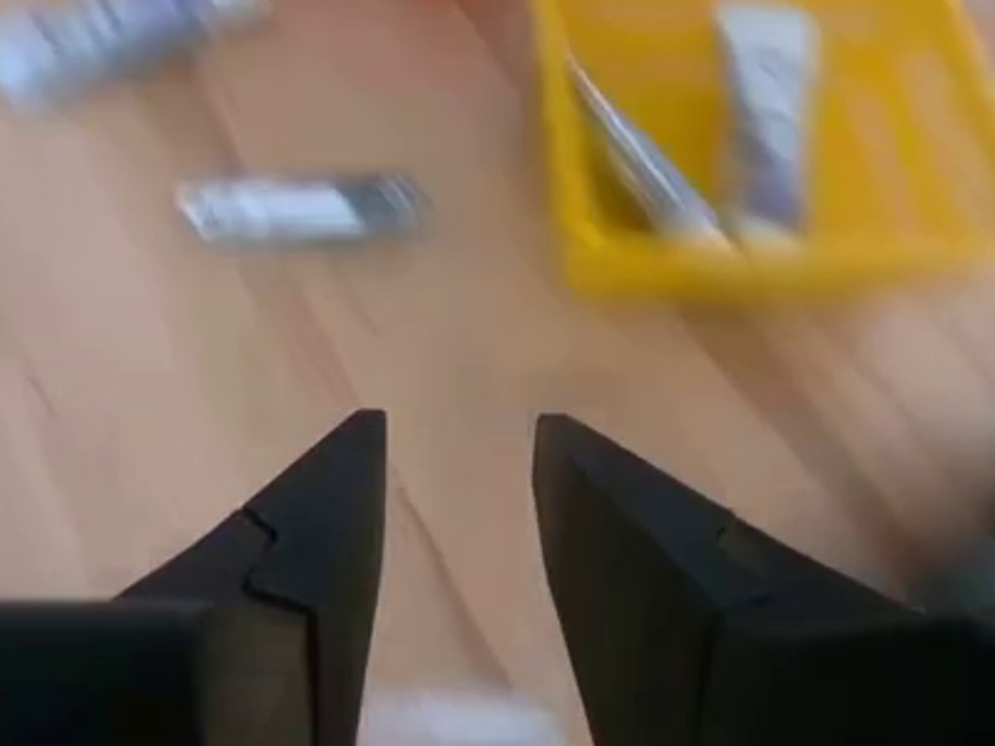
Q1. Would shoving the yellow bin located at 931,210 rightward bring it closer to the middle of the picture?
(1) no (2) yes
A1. 1

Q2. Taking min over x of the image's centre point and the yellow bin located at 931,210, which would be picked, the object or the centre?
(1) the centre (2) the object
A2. 1

